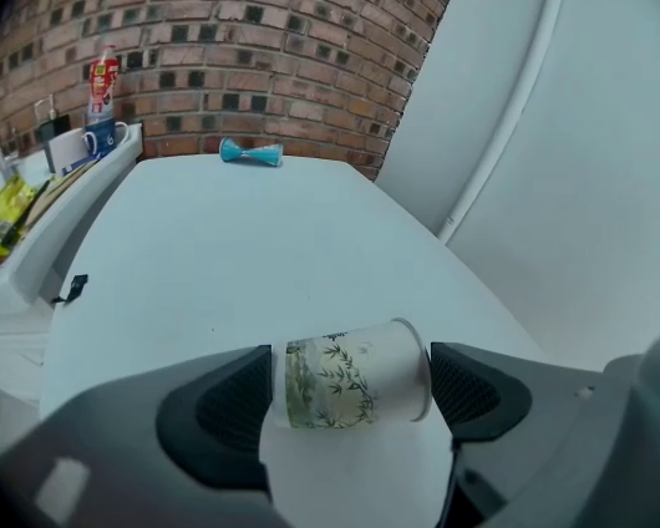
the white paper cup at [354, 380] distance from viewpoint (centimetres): 8.3
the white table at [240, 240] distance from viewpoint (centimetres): 22.4
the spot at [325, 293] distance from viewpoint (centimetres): 19.8
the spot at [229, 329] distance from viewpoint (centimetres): 14.8
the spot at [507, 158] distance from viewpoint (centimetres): 31.7
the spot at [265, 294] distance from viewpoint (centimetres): 18.1
